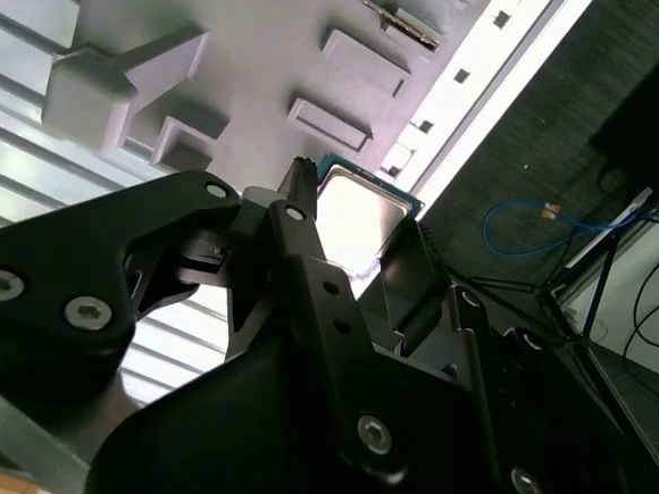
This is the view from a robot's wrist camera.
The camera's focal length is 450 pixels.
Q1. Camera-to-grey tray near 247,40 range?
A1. ~11.0 inches

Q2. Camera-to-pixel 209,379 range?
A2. ~2.7 inches

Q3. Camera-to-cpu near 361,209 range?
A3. ~5.8 inches

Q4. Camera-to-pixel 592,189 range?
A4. ~48.6 inches

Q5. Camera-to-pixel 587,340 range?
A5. ~42.6 inches

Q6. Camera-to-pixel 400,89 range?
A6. ~11.1 inches

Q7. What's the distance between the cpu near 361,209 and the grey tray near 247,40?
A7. ~7.4 inches

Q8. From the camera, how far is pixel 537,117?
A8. ~44.7 inches

